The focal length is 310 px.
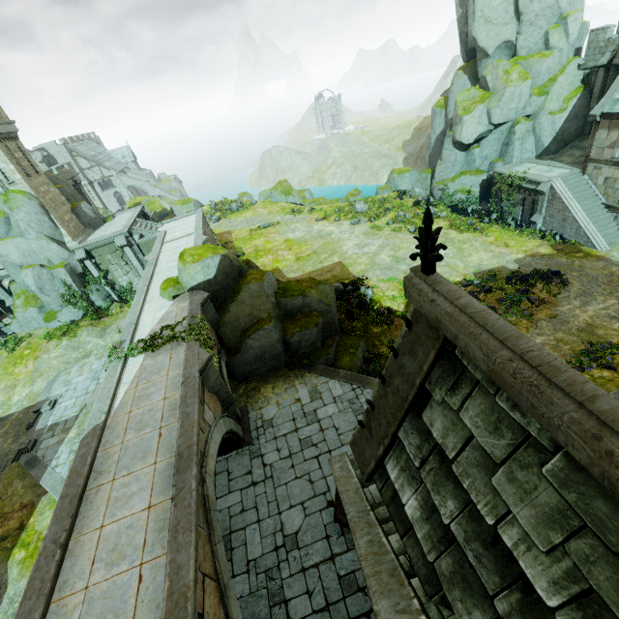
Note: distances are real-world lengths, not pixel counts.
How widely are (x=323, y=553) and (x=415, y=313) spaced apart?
34.3 feet

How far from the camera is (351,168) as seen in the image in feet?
218

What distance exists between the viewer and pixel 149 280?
66.2ft

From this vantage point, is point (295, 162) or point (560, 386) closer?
point (560, 386)

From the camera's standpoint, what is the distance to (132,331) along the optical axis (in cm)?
1556

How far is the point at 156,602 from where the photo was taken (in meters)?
6.71

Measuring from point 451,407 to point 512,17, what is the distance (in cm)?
3608

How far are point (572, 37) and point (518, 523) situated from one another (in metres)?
36.2

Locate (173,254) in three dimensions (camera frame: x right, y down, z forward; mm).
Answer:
(-10284, -4135, 23422)

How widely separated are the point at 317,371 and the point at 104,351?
17.7 m

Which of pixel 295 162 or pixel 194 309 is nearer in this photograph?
pixel 194 309

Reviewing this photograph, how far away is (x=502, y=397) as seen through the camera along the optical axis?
3230 mm

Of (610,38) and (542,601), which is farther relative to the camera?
(610,38)

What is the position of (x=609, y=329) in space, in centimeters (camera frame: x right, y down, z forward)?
(1572, 104, 1620)

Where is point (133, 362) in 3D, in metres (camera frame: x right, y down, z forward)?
(-7.84, 2.35, 13.82)

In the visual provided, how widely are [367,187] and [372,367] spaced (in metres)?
53.7

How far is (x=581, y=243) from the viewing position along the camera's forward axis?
22094mm

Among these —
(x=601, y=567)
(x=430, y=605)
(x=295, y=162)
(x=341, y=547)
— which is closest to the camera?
(x=601, y=567)

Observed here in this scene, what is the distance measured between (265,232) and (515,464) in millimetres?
34745

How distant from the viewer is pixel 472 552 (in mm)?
3451

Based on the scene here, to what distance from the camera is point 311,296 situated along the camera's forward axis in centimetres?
1794

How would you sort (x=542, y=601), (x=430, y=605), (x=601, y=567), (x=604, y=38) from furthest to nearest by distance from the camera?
(x=604, y=38) → (x=430, y=605) → (x=542, y=601) → (x=601, y=567)

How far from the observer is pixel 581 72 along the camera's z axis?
24.8 m
